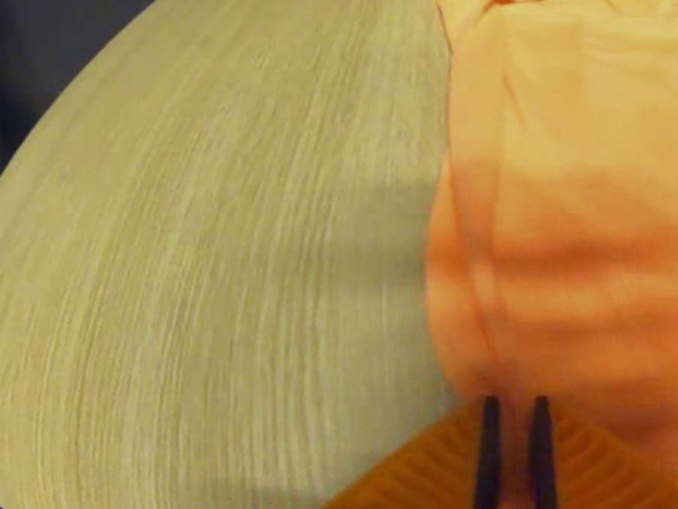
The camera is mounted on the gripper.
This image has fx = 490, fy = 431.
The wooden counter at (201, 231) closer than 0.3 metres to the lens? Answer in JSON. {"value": true}
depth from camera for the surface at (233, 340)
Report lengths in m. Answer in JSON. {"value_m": 0.194}
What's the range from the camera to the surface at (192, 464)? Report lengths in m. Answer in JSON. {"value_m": 0.167}
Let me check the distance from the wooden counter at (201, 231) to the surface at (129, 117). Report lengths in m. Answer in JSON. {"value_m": 0.164}
